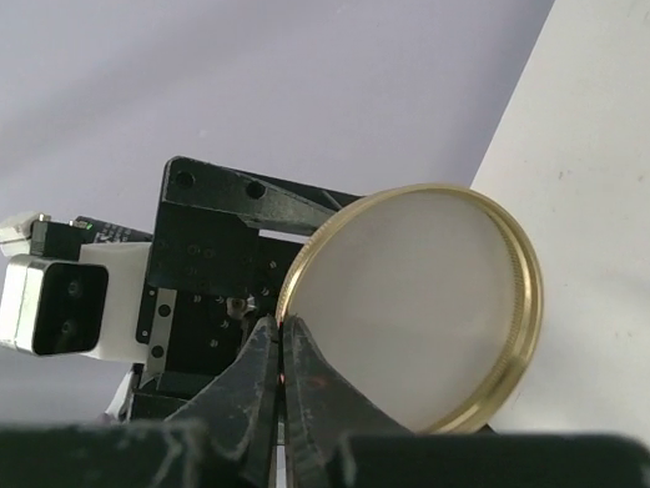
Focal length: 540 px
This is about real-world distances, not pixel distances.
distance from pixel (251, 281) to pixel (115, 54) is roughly 48 cm
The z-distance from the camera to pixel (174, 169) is 23 cm.
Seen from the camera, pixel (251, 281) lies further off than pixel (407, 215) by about 10 cm.
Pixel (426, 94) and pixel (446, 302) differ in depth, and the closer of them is pixel (446, 302).
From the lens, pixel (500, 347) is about 17 cm away.
